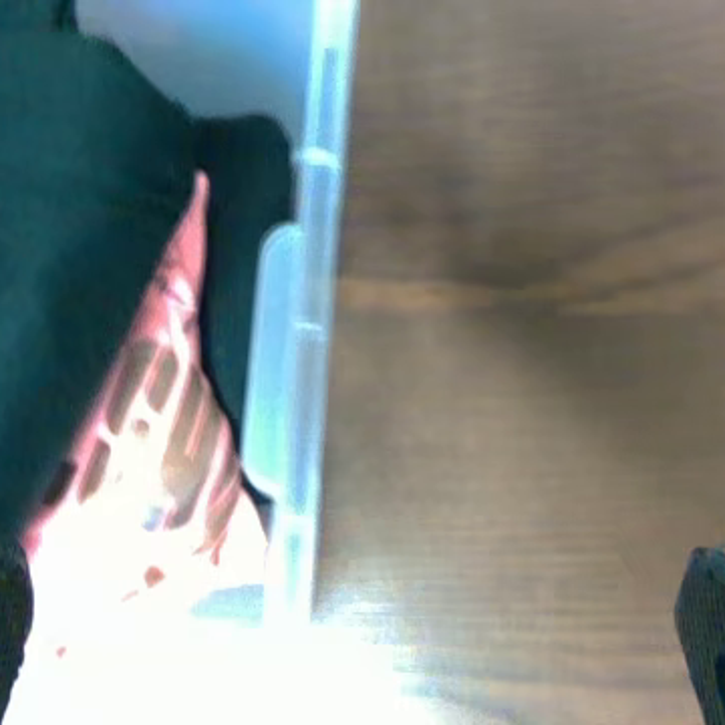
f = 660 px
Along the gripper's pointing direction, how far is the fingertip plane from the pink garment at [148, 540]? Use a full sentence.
For the fingertips to be even with the pink garment, the arm must advance 4.1 inches.
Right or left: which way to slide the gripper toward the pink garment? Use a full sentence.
To bring the tool in line with the pink garment, nudge it left.
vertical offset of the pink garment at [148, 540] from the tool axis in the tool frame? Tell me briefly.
You'd move 3.0 inches down.
